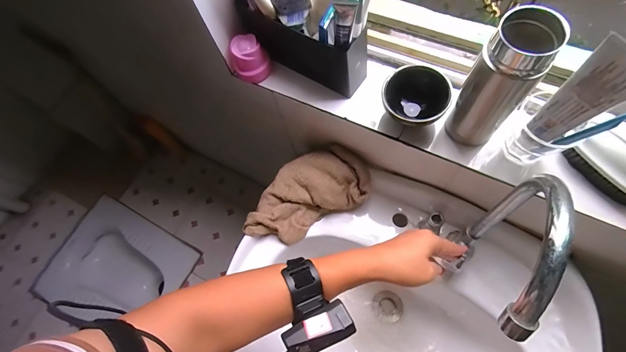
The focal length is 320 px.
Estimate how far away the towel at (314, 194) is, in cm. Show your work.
Opposite edges: (243, 233), (364, 162)
Actual span ~ 24.5 cm
Span in pixels = sqrt((364 - 243)**2 + (233 - 162)**2) = 140 px
Depth = focal length * actual span / span in pixels = 320 * 24.5 / 140 = 56.0 cm
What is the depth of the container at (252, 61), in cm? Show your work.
Opposite edges: (250, 33), (250, 82)
Actual span ~ 7.6 cm
Span in pixels = 82 - 33 = 49 px
Depth = focal length * actual span / span in pixels = 320 * 7.6 / 49 = 49.6 cm
